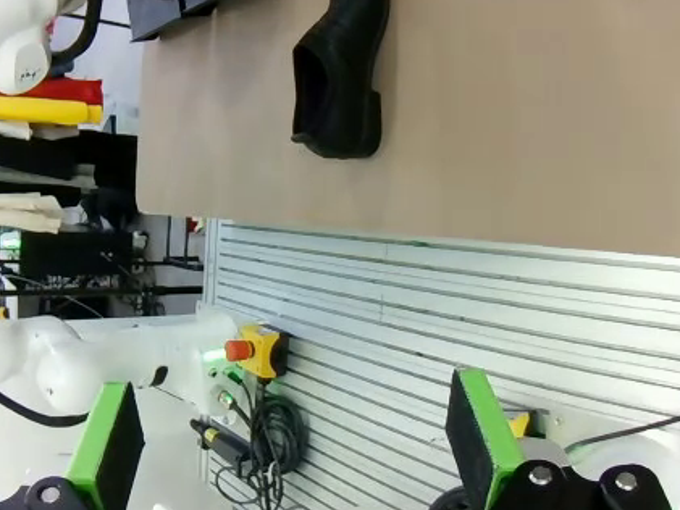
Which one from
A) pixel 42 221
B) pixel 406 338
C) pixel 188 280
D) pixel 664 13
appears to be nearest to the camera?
pixel 664 13

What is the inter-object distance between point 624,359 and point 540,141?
0.258 m

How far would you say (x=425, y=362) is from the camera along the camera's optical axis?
2.619 feet

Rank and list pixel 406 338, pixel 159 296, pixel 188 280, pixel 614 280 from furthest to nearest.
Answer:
1. pixel 159 296
2. pixel 188 280
3. pixel 406 338
4. pixel 614 280

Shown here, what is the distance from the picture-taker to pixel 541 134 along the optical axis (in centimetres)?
51.2

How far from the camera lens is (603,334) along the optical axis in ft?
1.978

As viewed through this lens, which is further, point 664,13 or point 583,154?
point 583,154

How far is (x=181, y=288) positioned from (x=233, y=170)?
2100 millimetres

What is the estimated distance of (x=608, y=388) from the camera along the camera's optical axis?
23.42 inches

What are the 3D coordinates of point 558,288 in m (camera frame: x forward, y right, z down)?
(0.646, 0.251, 0.040)

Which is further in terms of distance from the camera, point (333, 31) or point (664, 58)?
point (333, 31)

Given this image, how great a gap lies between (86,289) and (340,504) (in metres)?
3.001

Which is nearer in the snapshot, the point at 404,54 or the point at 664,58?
the point at 664,58

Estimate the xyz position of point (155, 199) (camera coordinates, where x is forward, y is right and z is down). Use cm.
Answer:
(111.0, -36.0, -10.8)

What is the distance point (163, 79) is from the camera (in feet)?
3.567

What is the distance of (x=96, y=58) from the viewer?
3717mm

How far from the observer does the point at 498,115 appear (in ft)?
1.794

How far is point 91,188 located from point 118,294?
148.4 cm

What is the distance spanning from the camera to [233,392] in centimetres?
107.0

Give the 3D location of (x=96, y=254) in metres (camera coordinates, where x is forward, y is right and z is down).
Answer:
(3.245, -1.423, 0.006)

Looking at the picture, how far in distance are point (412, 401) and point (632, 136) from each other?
49.6cm

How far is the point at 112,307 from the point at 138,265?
552mm

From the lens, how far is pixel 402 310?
82.7cm
